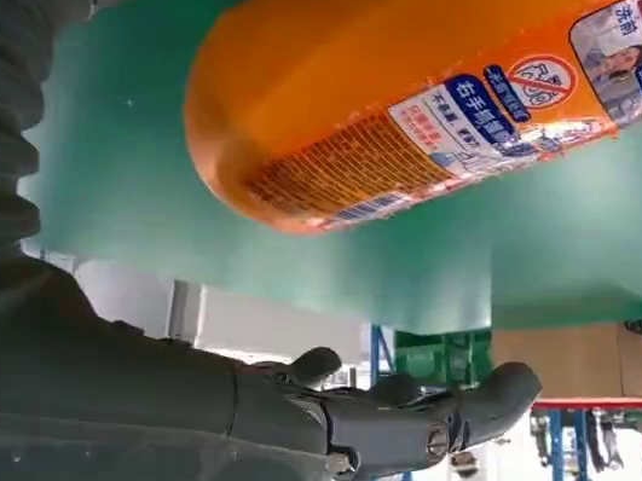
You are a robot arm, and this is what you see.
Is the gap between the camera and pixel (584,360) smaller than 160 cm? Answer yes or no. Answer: Yes
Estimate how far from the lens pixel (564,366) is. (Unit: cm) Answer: 67.7 cm
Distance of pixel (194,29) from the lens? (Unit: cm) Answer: 20.2 cm
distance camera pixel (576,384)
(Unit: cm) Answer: 66.2 cm
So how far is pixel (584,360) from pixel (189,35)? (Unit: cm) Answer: 65.5 cm
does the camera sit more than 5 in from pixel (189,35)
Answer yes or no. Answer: Yes
